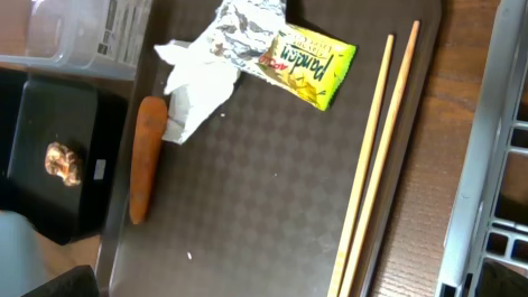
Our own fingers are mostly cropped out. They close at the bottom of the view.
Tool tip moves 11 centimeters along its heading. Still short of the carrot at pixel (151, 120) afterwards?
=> Yep
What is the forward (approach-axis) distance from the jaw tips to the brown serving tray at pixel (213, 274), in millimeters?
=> 195 millimeters
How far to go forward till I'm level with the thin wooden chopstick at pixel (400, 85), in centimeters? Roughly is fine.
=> 19 centimeters
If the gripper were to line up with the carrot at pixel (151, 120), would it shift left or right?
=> Left
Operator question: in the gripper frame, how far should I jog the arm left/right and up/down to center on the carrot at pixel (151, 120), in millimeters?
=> Left: 143 millimeters, down: 43 millimeters
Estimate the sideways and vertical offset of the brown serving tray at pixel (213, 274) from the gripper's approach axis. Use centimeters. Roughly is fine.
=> Left: 7 centimeters, down: 17 centimeters
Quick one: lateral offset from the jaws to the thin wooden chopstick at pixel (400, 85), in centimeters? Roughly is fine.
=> Right: 8 centimeters
